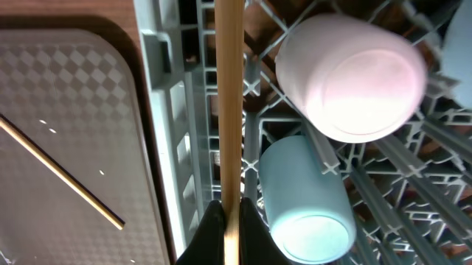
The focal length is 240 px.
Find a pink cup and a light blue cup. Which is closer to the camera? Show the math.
Pink cup: pixel (351, 70), depth ≈ 11.2 cm
Light blue cup: pixel (310, 219), depth ≈ 15.3 cm
Compare the depths: 11.2 < 15.3
Closer: pink cup
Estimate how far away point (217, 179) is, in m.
0.268
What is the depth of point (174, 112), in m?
0.156
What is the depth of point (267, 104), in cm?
22.3
